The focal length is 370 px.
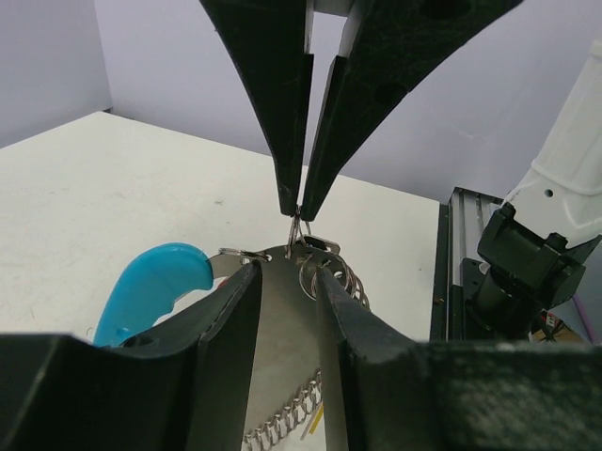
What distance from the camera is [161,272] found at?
0.510 ft

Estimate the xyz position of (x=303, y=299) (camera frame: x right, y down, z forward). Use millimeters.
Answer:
(2, 32, 170)

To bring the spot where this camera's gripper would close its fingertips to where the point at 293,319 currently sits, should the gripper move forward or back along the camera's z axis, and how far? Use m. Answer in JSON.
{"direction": "forward", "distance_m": 0.026}

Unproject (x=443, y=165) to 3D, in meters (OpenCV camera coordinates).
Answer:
(0.254, -0.112, 0.647)

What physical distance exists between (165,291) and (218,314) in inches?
3.11

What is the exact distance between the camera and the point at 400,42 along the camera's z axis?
0.076 meters

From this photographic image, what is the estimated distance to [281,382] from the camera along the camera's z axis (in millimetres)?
196

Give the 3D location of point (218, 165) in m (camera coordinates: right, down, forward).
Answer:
(-0.139, -0.110, 0.638)

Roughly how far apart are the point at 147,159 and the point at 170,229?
0.204 meters

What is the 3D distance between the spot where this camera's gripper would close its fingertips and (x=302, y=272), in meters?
0.015

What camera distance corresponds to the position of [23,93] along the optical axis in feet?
2.034

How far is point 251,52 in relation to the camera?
84 millimetres

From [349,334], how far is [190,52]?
73.8cm

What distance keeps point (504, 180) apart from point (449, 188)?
0.089 metres

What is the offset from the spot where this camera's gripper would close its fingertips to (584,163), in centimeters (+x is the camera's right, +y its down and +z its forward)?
(21.8, -6.7, 12.4)

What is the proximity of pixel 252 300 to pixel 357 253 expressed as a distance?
0.384 m

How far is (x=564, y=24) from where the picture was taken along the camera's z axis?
493 millimetres

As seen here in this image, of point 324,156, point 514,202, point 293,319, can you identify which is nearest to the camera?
point 324,156

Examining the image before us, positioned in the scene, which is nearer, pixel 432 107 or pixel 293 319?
pixel 293 319

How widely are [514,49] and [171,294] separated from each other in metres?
0.589

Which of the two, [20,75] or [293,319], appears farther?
[20,75]

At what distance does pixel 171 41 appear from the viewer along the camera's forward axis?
27.14 inches

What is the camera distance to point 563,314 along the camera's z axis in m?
0.456

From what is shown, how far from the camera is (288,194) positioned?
0.461 ft

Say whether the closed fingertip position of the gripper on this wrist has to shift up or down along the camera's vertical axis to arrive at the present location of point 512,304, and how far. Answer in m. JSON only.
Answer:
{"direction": "down", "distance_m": 0.059}

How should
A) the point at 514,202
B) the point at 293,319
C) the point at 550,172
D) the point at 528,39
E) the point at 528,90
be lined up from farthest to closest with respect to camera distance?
the point at 528,90 → the point at 528,39 → the point at 514,202 → the point at 550,172 → the point at 293,319
